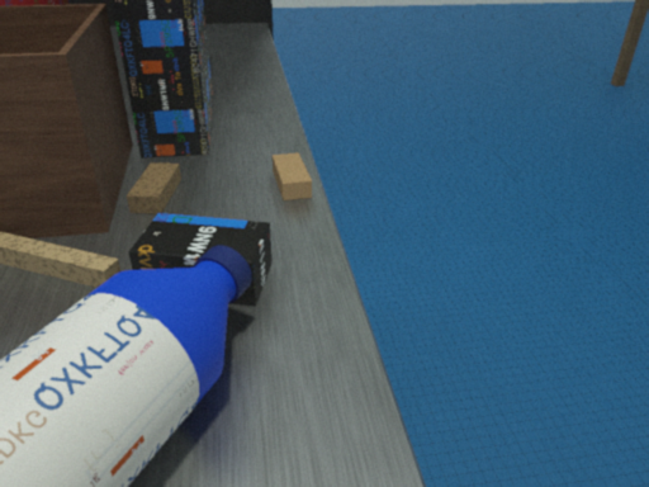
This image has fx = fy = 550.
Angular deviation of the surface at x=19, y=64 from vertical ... 0°
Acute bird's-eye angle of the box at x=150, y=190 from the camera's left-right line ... 87°
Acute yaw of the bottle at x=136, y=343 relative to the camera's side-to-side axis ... 65°
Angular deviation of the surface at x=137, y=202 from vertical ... 2°
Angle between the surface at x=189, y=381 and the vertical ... 9°
